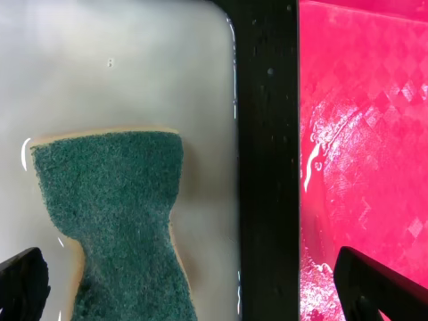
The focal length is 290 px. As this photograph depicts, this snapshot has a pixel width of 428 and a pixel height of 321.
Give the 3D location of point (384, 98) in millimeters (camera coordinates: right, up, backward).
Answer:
(112, 41, -198)

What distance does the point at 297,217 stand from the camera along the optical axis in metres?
0.121

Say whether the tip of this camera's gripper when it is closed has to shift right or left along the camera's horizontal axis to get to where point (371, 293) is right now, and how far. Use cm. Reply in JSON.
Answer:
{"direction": "right", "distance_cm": 5.0}

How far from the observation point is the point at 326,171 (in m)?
0.181

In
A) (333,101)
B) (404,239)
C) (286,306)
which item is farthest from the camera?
(404,239)

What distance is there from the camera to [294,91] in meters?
0.118

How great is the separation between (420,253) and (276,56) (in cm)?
19.3

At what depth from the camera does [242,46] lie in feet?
0.473

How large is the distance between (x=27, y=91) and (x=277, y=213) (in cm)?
11.7

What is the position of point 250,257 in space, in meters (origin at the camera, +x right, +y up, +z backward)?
(0.018, -0.049, -0.147)

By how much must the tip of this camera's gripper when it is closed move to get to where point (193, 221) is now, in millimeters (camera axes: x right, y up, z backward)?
(-2, 3, -50)

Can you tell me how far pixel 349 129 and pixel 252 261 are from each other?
10.4 centimetres

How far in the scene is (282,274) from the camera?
0.425ft

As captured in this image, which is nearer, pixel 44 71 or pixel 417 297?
pixel 417 297

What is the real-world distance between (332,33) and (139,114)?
4.96 inches

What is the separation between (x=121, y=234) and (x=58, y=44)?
0.272 ft

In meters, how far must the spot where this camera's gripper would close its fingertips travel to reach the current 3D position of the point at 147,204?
0.030

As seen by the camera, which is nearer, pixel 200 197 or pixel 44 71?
pixel 44 71

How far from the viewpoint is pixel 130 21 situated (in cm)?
12.7

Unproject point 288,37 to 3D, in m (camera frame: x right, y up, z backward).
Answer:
(0.030, 0.050, -0.120)

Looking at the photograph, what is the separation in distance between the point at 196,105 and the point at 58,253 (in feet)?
0.303

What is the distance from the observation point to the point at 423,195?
22.0 centimetres

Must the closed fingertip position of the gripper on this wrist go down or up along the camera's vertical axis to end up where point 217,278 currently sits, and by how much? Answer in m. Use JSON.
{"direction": "down", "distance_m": 0.028}

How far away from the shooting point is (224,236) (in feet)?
0.498

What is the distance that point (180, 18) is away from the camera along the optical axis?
0.136 m

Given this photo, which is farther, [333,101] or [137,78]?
[333,101]

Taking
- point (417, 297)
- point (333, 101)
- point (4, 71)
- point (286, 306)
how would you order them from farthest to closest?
point (333, 101), point (286, 306), point (4, 71), point (417, 297)
